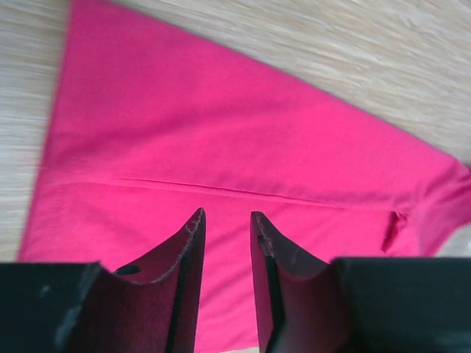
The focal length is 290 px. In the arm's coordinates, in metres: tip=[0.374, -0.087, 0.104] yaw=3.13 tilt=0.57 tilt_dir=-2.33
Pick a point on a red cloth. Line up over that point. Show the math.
Red cloth: at (172, 124)
Going straight down, the gripper lands at: (183, 153)
Gap right in the image ≈ -0.006 m
Gap up in the image ≈ 0.024 m
Image right, in the arm's axes = (cos(yaw), sin(yaw)) = (cos(3.13), sin(3.13)) = (-1.000, 0.012)
Image up, in the arm's axes = (-sin(yaw), cos(yaw)) = (-0.012, -1.000)
Move = gap right × image right + gap up × image up = -0.006 × (-1.000, 0.012) + 0.024 × (-0.012, -1.000) = (0.006, -0.024) m
New position = tip + move = (0.374, -0.087) + (0.006, -0.024) = (0.380, -0.111) m
Distance to move = √(0.006² + (-0.024)²) = 0.025 m
Lined up already (within 0.02 m)? 0.025 ≥ 0.02, so no
